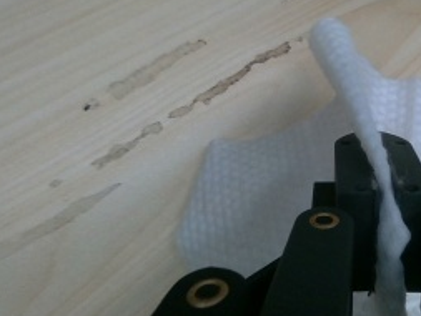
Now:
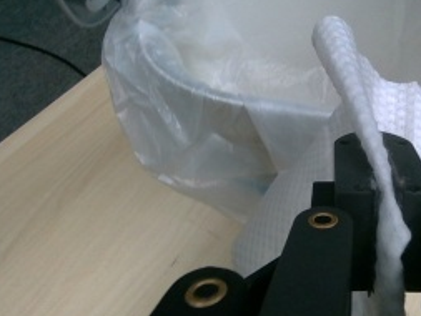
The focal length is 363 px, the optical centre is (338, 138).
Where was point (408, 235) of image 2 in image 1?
moved
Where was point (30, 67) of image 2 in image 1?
out of view
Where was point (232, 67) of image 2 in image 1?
out of view
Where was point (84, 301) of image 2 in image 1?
out of view
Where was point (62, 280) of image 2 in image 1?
out of view
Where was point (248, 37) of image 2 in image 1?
out of view
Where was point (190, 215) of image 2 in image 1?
out of view
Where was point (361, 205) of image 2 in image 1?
on the gripper
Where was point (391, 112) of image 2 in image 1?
moved
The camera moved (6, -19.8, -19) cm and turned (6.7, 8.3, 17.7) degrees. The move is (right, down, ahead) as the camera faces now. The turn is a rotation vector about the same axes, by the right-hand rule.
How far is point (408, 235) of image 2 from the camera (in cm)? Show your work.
Same point in image 1: it moved, so can't triangulate
Depth ≈ 7.9 cm
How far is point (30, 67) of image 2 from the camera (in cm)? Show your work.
Same point in image 1: out of view, so can't triangulate
Depth ≈ 124.8 cm
